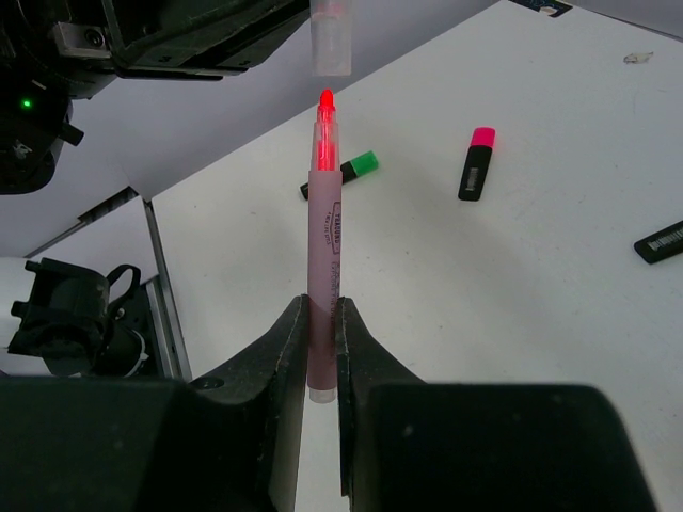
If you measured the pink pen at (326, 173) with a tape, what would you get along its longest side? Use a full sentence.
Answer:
Taking its longest dimension, the pink pen at (326, 173) measures about 105 millimetres.
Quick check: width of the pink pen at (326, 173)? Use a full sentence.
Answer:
In reality, the pink pen at (326, 173) is 10 millimetres wide.
